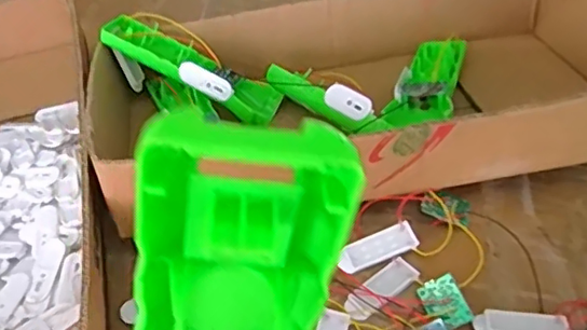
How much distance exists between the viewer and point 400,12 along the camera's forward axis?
60.7 cm

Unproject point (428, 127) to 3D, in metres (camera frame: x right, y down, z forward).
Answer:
(0.089, -0.024, 0.427)

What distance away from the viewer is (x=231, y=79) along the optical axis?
553mm

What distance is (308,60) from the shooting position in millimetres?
615

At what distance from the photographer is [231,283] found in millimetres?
139

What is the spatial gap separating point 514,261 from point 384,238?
0.295 feet

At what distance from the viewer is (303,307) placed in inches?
5.28

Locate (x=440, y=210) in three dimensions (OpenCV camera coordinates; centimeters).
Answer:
(10.8, 3.5, 47.0)

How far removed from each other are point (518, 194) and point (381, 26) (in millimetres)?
214

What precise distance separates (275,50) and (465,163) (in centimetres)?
23.0

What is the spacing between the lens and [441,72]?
0.54 meters

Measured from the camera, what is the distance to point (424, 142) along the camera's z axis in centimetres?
43.4

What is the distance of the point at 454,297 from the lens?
41.7cm

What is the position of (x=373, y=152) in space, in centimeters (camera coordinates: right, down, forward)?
(5.3, -0.8, 42.9)

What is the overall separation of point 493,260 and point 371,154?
11.7 cm

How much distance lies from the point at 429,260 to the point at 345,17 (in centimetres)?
26.3

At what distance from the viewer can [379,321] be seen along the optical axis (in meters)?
0.42

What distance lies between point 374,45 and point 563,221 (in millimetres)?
243
